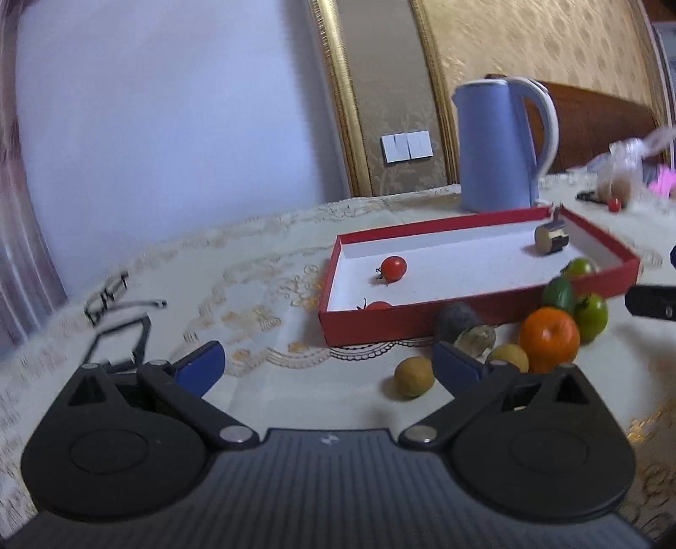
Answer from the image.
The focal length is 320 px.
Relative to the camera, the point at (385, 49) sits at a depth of 0.832 metres.
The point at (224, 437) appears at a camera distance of 0.059 metres.
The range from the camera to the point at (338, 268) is 0.355 metres.
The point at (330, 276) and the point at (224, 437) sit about 0.250 metres from each other.
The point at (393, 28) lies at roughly 0.808 metres from the camera.
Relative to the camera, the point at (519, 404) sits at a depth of 0.074 metres.
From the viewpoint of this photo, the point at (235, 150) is 0.943 metres away.
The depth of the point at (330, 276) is 0.307 metres.
